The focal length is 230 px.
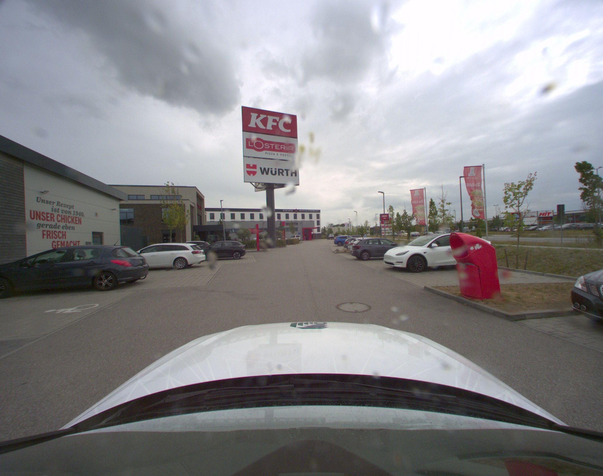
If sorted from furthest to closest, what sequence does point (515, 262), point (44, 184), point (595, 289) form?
point (515, 262) > point (44, 184) > point (595, 289)

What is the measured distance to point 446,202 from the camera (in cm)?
2010

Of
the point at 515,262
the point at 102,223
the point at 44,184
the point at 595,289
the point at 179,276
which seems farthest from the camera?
the point at 102,223

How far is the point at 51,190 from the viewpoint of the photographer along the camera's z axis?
40.9 ft

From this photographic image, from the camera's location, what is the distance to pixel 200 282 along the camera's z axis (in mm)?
8398

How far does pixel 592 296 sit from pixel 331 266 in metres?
9.28

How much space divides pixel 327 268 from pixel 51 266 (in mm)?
10020

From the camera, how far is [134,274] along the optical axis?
25.1 feet

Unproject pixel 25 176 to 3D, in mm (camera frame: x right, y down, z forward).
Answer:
(-13495, -2844, 10860)

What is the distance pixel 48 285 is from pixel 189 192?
97.3 ft

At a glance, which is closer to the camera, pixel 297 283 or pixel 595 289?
pixel 595 289

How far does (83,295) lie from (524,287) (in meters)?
12.3

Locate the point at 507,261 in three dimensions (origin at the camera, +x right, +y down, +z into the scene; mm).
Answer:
(14520, 1751, 16238)

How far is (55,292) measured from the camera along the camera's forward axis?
7220 mm

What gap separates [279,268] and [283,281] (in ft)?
12.0

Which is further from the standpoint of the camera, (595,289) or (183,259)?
(183,259)

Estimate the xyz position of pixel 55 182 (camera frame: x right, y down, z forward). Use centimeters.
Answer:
(-1413, -304, 1273)

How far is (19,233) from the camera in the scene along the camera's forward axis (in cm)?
1047

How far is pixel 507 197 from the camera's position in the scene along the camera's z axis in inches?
529

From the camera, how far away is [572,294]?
3745 mm

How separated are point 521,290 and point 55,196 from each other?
21.0 metres

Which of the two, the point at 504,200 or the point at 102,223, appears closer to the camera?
the point at 504,200

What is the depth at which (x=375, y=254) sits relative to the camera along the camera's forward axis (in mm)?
14619
